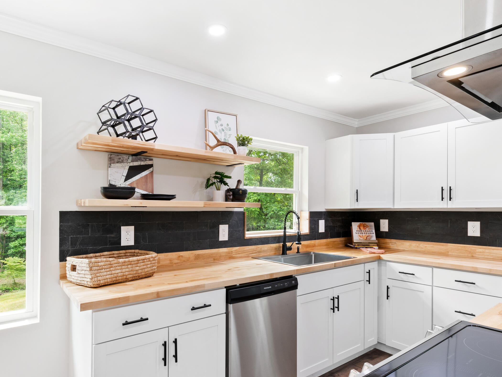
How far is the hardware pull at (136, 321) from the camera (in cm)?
146.8
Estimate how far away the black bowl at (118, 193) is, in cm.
185.7
